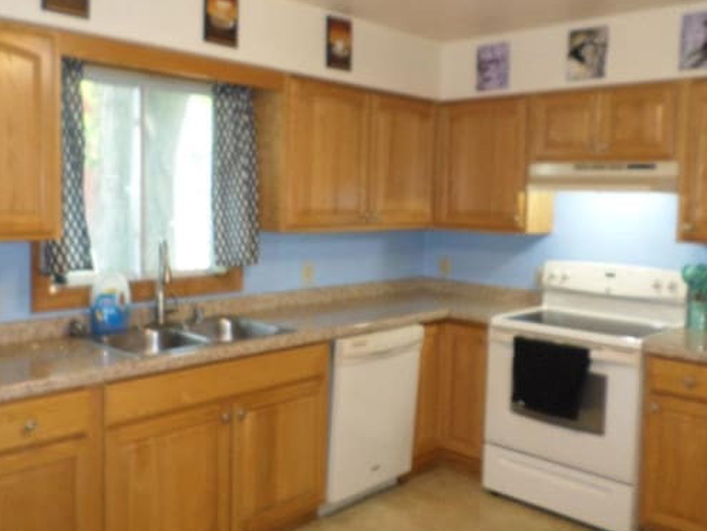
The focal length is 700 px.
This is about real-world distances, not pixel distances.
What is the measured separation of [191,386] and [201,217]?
3.44 ft

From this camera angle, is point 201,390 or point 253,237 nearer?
point 201,390

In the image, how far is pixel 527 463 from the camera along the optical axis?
11.6 feet

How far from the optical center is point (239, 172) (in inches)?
132

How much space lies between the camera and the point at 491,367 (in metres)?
3.64

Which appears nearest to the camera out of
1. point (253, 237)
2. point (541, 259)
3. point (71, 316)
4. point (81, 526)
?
point (81, 526)

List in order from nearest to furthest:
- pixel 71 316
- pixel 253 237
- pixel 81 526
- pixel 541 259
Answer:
pixel 81 526
pixel 71 316
pixel 253 237
pixel 541 259

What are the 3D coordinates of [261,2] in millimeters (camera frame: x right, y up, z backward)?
(-428, 1217, -3167)

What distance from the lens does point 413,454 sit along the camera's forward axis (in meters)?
3.78

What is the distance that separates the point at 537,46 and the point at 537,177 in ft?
2.33

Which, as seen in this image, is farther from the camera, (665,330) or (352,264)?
(352,264)

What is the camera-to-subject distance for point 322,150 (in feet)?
11.5

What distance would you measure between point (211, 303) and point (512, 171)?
1.81 metres

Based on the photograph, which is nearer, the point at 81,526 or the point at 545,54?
the point at 81,526

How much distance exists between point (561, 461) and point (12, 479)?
242cm

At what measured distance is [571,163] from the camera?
12.1 feet

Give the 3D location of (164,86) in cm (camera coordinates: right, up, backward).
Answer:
(-87, 82, -313)

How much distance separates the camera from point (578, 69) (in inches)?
144

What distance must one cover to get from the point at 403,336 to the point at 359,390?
371 millimetres

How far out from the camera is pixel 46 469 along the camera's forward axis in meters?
2.24

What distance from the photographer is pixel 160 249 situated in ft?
10.1

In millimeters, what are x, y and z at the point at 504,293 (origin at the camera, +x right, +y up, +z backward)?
(914, -171, -4291)

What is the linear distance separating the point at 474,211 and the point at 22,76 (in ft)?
8.41
